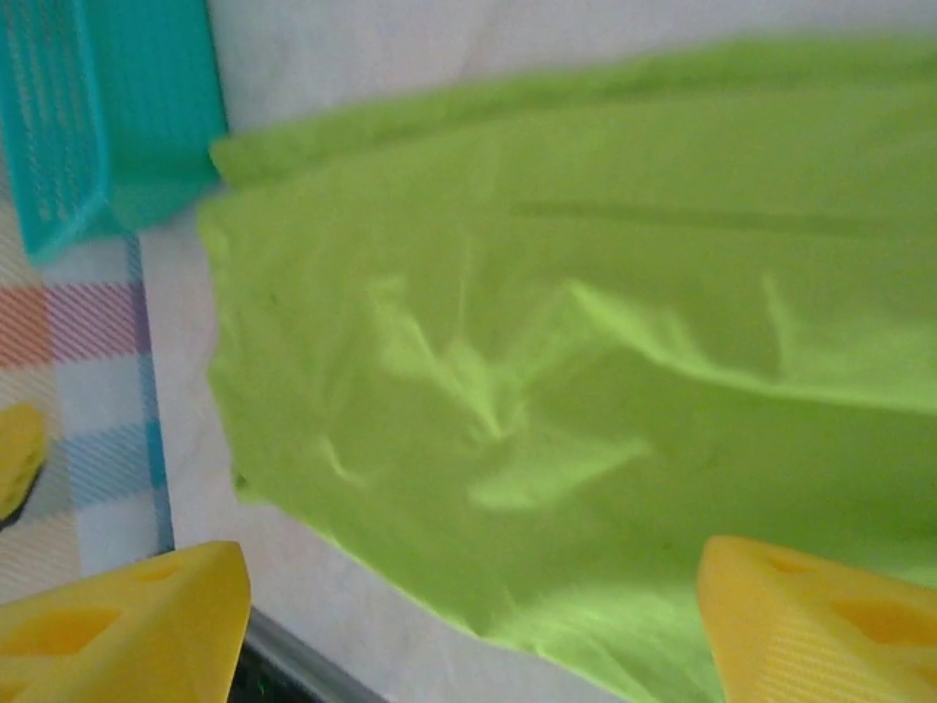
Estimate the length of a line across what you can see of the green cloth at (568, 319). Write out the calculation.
Physical span: about 26.7 cm
Edges: (568, 71), (568, 667)
Span in the image = 667 - 71 = 596 px
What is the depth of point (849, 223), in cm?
17.0
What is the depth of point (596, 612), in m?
0.235
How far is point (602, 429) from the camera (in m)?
0.223
